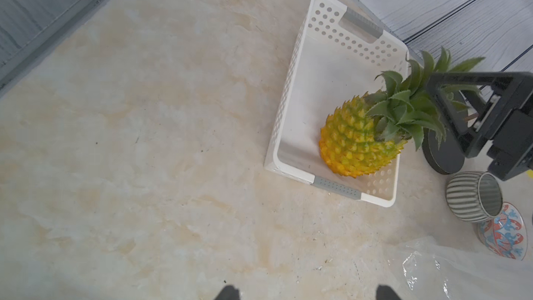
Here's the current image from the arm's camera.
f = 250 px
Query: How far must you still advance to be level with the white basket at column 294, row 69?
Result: About 30.7 centimetres.
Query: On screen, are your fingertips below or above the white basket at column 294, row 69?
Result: Below.
